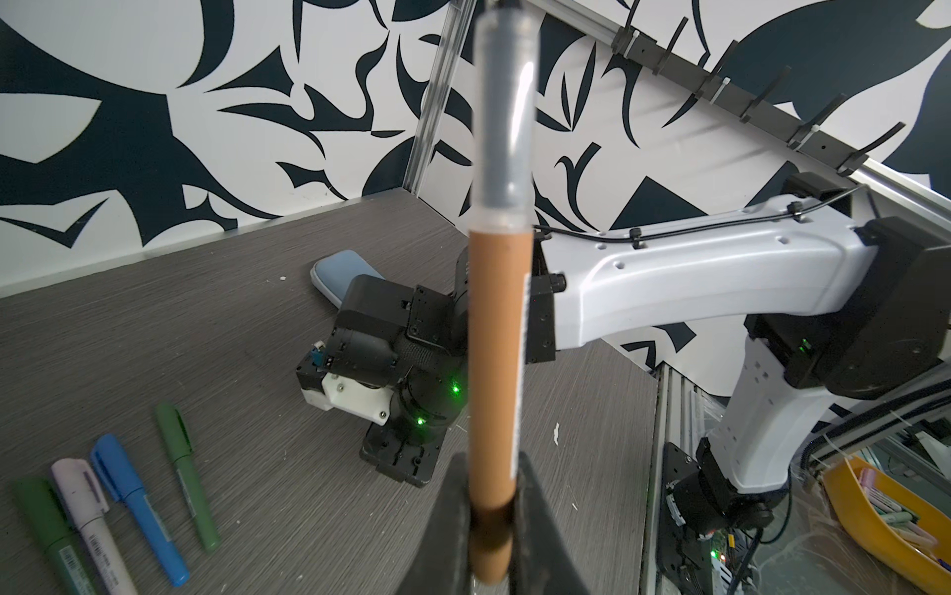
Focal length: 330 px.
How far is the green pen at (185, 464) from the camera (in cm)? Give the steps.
True size ≈ 13.7 cm
Opposite edges: (164, 402), (214, 550)
Size in the image = √((214 - 164)² + (550 - 402)²) = 156 px
Depth = focal length × true size / size in the image = 330 × 13.7 / 156 = 29.0 cm
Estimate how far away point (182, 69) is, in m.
0.387
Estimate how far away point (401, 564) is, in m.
0.315
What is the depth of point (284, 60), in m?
0.472
